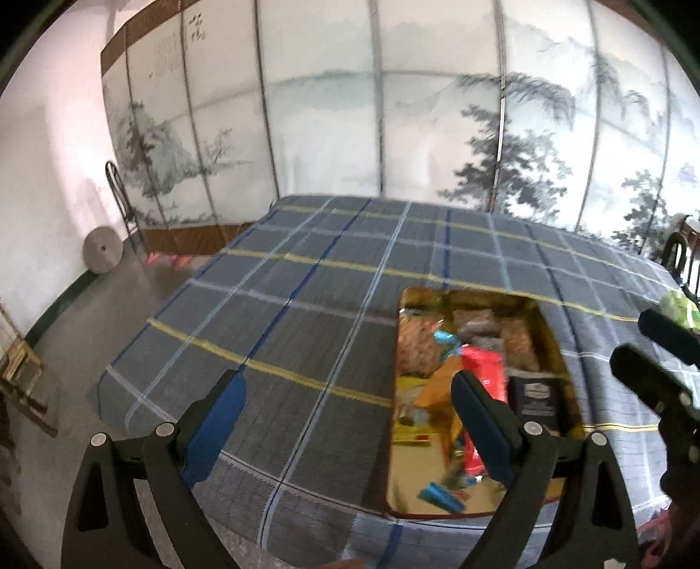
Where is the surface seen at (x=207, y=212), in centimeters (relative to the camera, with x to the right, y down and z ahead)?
(-86.4, -52.3, 142.9)

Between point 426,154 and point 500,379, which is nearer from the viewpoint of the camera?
point 500,379

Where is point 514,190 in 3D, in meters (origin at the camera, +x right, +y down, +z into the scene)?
(0.698, -0.453, 0.915)

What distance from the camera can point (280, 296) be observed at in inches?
15.20

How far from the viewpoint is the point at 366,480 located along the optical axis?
189mm

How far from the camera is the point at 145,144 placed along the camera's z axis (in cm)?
115.2

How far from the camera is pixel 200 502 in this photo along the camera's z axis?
0.163 meters

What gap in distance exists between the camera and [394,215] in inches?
23.49

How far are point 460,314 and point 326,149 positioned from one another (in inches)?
40.93

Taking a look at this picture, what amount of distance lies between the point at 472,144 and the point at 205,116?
1286mm

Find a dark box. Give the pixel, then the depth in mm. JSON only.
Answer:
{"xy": [536, 394], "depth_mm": 204}

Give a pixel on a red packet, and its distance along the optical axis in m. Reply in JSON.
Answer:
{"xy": [481, 363], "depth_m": 0.199}

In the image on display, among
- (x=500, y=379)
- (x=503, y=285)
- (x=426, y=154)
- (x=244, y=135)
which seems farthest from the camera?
(x=244, y=135)

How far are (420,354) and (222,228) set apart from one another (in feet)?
5.115

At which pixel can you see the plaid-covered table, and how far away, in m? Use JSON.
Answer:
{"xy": [306, 284], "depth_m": 0.406}

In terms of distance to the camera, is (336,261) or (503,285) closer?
(503,285)

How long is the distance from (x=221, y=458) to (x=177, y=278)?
1.851 meters

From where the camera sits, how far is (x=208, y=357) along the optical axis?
11.83 inches

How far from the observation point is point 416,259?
44.7cm

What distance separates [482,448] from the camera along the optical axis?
2.84 inches

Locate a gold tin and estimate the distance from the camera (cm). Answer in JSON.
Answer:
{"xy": [553, 345], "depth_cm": 22.6}
